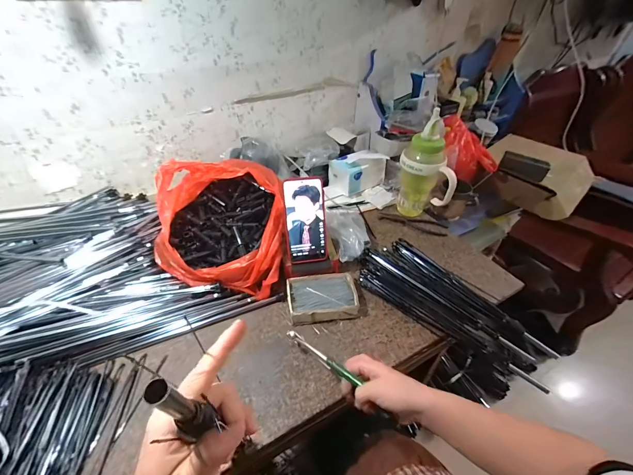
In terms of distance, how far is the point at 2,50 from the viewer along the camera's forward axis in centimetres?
50.2

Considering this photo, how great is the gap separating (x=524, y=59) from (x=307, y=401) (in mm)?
1526

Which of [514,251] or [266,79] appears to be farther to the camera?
[514,251]

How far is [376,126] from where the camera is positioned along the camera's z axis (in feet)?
2.950

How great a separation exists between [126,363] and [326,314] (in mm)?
344

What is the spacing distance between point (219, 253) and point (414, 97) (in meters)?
0.781

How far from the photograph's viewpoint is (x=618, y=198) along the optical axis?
4.639 ft

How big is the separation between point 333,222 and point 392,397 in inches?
14.60

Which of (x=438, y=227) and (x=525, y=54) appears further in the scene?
(x=525, y=54)

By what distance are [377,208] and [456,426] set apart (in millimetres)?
561

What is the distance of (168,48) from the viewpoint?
61.9 cm

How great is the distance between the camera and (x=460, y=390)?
45.02 inches

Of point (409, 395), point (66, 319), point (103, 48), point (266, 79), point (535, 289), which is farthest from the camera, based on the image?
point (535, 289)

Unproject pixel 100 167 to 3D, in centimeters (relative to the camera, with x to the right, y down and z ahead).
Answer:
(-51.2, -16.7, 68.8)

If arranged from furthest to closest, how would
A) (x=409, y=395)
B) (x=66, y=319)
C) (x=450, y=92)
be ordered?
(x=450, y=92), (x=66, y=319), (x=409, y=395)

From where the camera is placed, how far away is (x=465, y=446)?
1.123ft

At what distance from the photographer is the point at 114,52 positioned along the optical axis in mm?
578

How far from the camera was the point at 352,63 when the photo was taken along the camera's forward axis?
0.853 meters

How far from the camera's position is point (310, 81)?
2.697 feet

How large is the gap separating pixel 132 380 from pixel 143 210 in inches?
15.20

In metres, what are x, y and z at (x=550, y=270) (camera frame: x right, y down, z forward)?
(1.035, 0.147, 1.284)

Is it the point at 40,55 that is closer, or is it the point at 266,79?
the point at 40,55

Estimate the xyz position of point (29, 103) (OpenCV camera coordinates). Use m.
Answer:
(-0.552, -0.258, 0.558)
